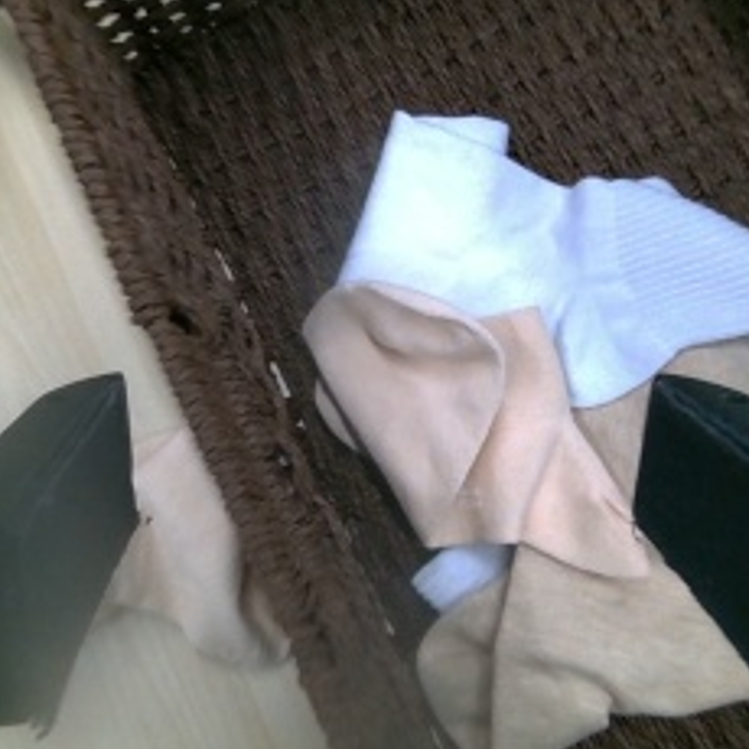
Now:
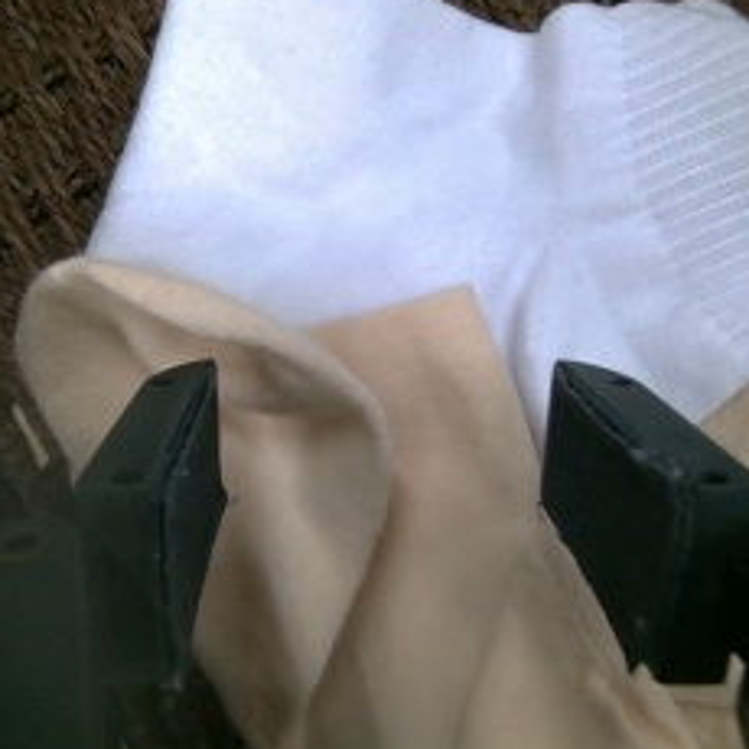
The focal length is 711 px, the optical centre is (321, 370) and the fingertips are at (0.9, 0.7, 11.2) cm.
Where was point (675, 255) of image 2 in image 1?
[636, 301]
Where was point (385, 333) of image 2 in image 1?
[498, 326]
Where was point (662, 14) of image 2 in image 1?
[634, 188]
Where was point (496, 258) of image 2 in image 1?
[549, 297]
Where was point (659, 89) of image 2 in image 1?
[631, 222]
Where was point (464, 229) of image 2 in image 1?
[533, 282]
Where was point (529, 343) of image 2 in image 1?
[564, 337]
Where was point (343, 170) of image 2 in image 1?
[471, 249]
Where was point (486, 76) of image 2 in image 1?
[545, 207]
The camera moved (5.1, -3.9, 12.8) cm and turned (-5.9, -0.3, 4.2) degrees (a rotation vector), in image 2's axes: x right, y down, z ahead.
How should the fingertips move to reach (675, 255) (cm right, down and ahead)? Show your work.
Same point in image 1: (636, 301)
Lens distortion: small
Without the rotation = (636, 301) rotated by (5.9, 0.3, -4.2) degrees = (637, 202)
Parallax in y = 202 - 255 = -53 px
Pixels from centre = 202 - 370 = -168 px
Depth = (focal length * move down - pixels from centre * move ahead) / parallax = (711 * (-3.9) - (-168) * 12.8) / (-53) = (-2772.9 - (-2150.4)) / (-53) = -622.5 / (-53) = 11.7 cm
Right of the camera = (x - centre x) * depth / focal length = (675 - 321) * 11.7 / 711 = 5.8 cm
Down from the camera = (y - centre y) * depth / focal length = (255 - 370) * 11.7 / 711 = -1.9 cm
Offset = (right, down, depth) - fingertips = (5.8, -1.9, 11.7) - (0.9, 0.7, 11.2) = (4.9, -2.6, 0.5) cm
If I closed now, would that point be between the fingertips? no
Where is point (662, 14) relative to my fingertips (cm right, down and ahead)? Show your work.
Same point in image 1: (634, 188)
Lens distortion: small
Without the rotation = (634, 188) rotated by (5.9, 0.3, -4.2) degrees = (632, 83)
Parallax in y = 83 - 14 = 69 px
Pixels from centre = 83 - 370 = -287 px
Depth = (focal length * move down - pixels from centre * move ahead) / parallax = (711 * (-3.9) - (-287) * 12.8) / 69 = (-2772.9 - (-3673.6)) / 69 = 900.7 / 69 = 13.1 cm
Right of the camera = (x - centre x) * depth / focal length = (662 - 321) * 13.1 / 711 = 6.3 cm
Down from the camera = (y - centre y) * depth / focal length = (14 - 370) * 13.1 / 711 = -6.6 cm
Offset = (right, down, depth) - fingertips = (6.3, -6.6, 13.1) - (0.9, 0.7, 11.2) = (5.4, -7.3, 1.9) cm
If I closed now, would that point be between the fingertips? no
